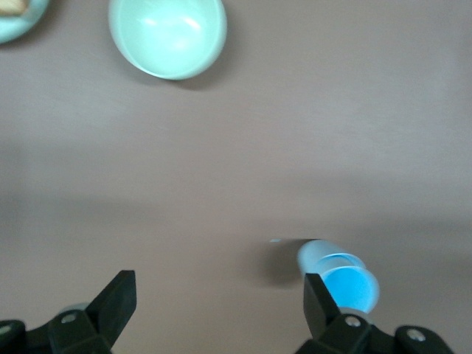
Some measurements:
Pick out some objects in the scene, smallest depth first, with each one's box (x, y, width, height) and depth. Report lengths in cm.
1. blue plastic cup: [298, 240, 82, 73], 38.0 cm
2. mint green bowl: [108, 0, 119, 80], 39.0 cm

